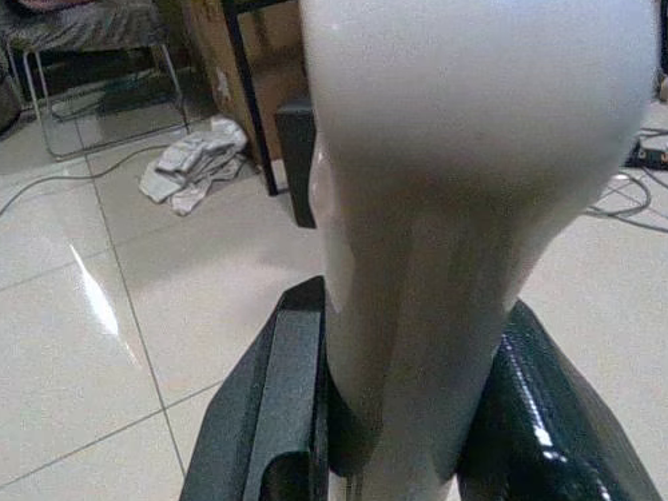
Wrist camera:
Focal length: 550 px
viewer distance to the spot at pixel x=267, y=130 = 133.5 cm
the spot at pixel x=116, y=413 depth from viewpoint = 88.2 cm
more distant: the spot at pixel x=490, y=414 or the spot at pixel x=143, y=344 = The spot at pixel x=143, y=344
